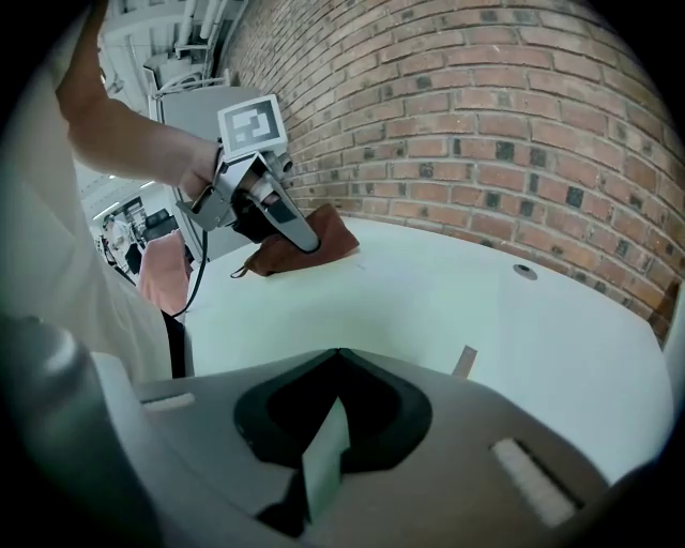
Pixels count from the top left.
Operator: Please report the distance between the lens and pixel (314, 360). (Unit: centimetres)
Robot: 9.2cm.
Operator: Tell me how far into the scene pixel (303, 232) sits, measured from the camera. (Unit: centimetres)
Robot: 18.9cm.
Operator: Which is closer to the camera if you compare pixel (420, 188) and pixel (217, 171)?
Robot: Pixel (217, 171).
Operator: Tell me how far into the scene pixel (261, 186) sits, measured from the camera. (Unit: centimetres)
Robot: 15.5cm.
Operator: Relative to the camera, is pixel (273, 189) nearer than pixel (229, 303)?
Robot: Yes.
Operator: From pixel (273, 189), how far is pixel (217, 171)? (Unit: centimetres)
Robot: 6.2cm.
